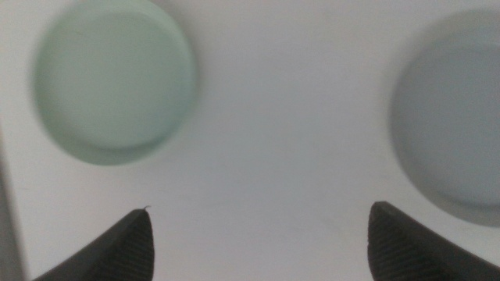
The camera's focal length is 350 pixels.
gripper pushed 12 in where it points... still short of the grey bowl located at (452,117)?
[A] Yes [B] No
[B]

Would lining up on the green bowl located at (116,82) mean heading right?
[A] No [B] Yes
[A]

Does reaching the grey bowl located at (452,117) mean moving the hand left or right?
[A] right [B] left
[A]

